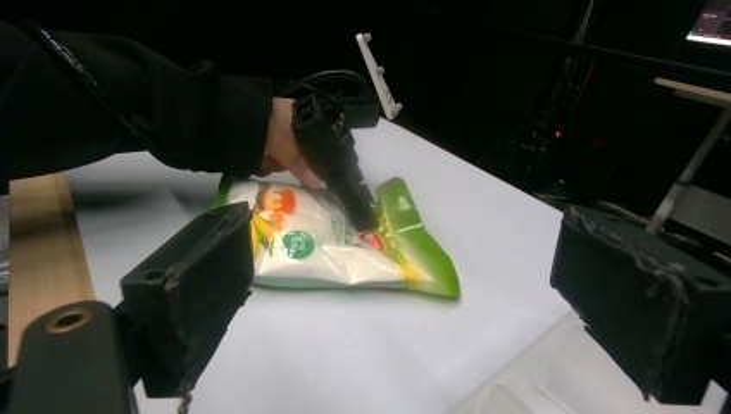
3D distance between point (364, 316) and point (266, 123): 0.183 m
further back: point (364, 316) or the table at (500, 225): the table at (500, 225)
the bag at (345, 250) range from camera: 0.312 m
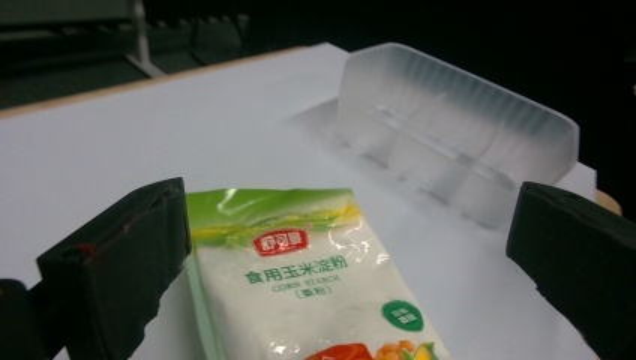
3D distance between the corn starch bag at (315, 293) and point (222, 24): 2.662 m
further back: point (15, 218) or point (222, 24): point (222, 24)
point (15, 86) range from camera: 1.349 m
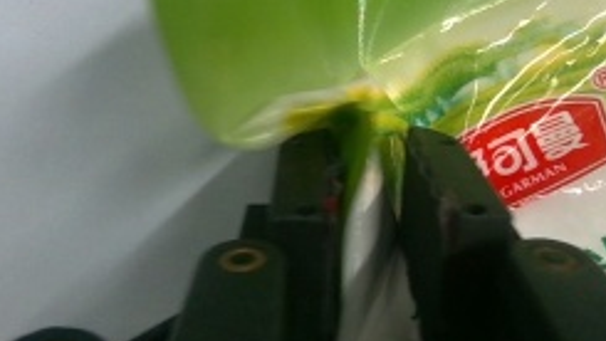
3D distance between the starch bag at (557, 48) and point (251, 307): 0.077 m
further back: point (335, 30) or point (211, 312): point (335, 30)
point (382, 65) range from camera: 0.096 m
